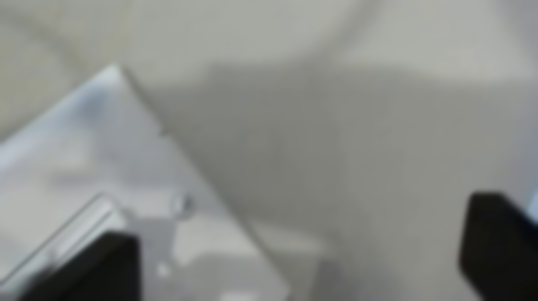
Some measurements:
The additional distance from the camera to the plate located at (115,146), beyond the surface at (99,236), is 0.02m.
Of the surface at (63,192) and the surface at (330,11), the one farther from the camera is the surface at (330,11).
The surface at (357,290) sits 0.21m from the camera.
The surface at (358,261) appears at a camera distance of 0.22m.
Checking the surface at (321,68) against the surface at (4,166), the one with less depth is the surface at (4,166).
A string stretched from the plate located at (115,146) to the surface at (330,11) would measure 0.11m.
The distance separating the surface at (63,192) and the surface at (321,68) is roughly 0.11m.
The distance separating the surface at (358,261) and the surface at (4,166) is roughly 0.12m.
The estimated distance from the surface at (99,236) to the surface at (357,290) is 0.10m.
